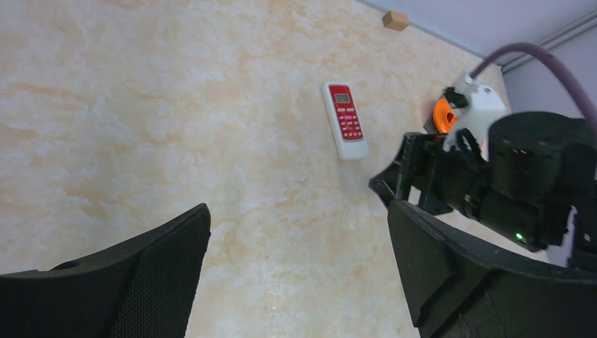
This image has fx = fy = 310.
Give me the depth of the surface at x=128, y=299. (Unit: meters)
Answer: roughly 0.074 m
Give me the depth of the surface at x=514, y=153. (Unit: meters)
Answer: roughly 0.228 m
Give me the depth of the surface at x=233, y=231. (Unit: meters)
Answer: roughly 0.377 m
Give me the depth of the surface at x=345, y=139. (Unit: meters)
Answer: roughly 0.483 m
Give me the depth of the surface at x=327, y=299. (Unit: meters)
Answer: roughly 0.413 m
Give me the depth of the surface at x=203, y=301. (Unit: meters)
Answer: roughly 0.340 m
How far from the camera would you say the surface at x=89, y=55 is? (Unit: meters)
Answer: roughly 0.353 m
